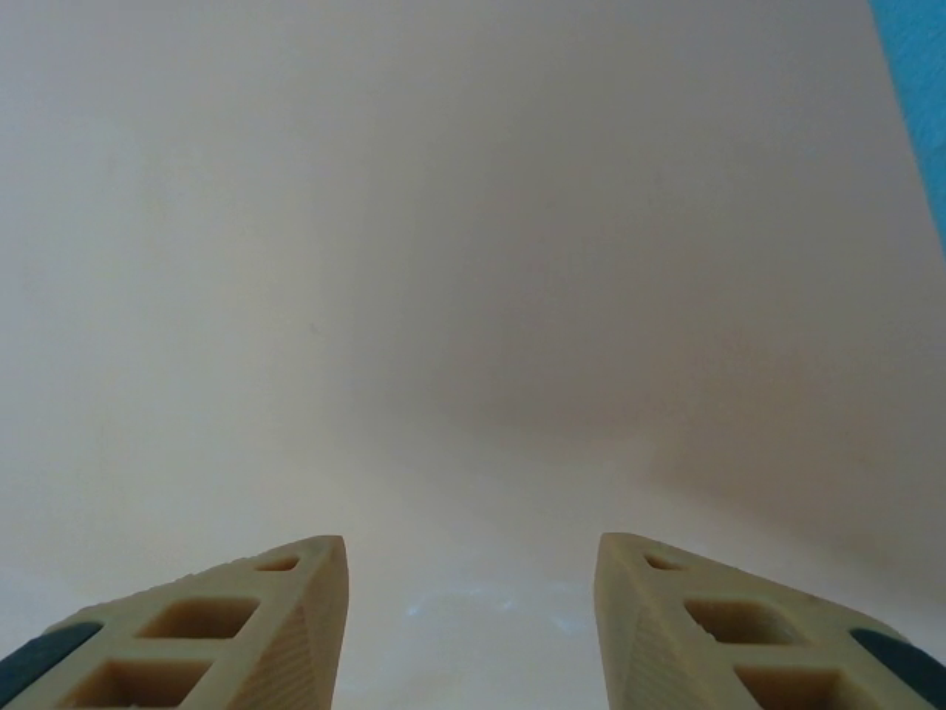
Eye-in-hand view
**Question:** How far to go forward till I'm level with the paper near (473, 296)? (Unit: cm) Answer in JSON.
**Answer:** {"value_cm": 4.1}

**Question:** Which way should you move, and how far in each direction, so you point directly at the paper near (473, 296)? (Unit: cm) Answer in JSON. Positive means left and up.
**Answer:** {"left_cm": 0.0, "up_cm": 3.0}

